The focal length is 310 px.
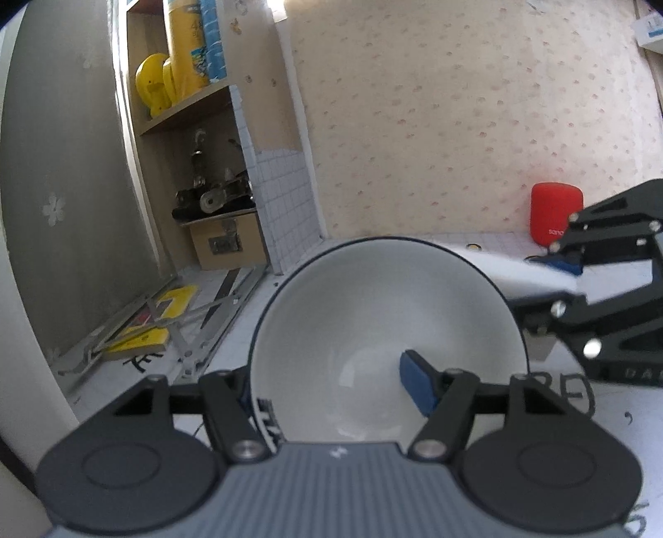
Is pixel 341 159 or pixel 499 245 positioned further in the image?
pixel 341 159

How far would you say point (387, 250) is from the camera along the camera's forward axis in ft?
0.432

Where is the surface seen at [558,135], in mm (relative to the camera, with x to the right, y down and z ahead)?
(306, -207, 307)

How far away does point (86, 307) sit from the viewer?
31.5cm

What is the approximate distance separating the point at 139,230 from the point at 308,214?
0.918 ft

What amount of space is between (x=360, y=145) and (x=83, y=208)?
1.309ft

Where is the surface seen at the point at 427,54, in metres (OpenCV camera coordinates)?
(0.120, -0.309, 0.314)

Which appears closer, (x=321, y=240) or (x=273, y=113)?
(x=273, y=113)

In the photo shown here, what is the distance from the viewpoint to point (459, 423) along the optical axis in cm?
6.6

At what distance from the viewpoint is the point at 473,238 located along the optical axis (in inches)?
15.86

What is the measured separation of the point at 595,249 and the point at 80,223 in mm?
500

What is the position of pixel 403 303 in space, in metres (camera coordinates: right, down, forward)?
(0.031, 0.009, 0.143)

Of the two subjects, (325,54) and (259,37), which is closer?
(259,37)

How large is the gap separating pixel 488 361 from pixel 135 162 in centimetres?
52.2

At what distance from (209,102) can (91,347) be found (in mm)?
342

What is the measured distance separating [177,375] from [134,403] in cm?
17.4

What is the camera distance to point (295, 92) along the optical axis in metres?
0.400

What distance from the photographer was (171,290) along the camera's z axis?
391mm

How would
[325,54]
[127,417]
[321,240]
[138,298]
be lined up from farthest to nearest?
[321,240] → [138,298] → [325,54] → [127,417]

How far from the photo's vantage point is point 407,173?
414 mm

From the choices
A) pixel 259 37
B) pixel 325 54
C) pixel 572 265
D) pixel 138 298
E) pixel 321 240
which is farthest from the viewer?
pixel 321 240

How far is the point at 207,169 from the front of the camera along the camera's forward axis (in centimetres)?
46.1

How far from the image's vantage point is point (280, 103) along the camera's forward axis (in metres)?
0.380
